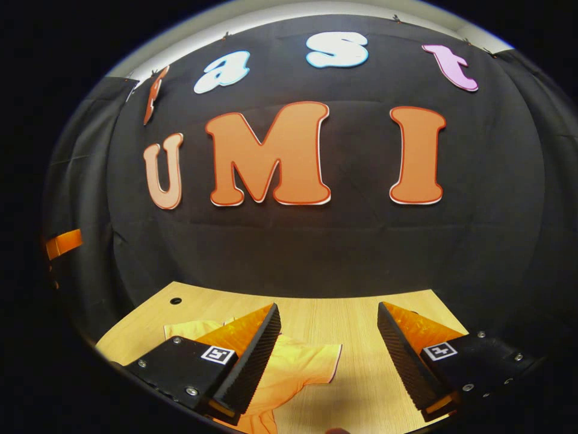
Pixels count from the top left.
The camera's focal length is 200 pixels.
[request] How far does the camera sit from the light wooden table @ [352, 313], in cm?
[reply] Around 47.8 centimetres.
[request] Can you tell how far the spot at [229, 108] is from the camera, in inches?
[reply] Close to 19.5 inches.
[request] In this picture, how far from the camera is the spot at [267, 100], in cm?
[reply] Around 46.1 centimetres.
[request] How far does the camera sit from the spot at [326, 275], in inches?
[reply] Looks like 22.0 inches.
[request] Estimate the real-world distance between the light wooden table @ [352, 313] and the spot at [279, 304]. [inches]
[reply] Just about 9.6 inches.
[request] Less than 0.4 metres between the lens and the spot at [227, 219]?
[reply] nope
